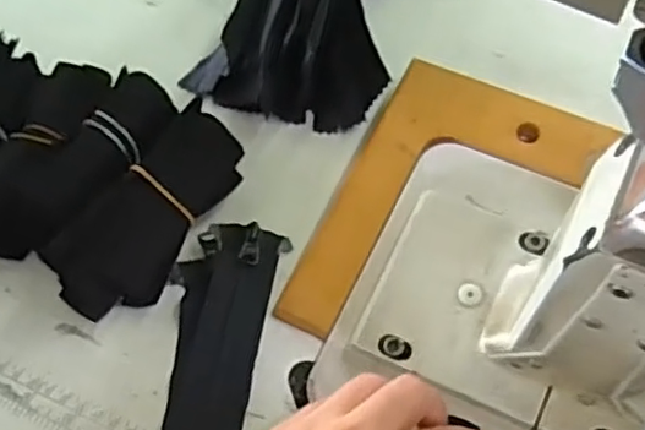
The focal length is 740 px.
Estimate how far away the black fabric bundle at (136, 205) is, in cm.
42.5
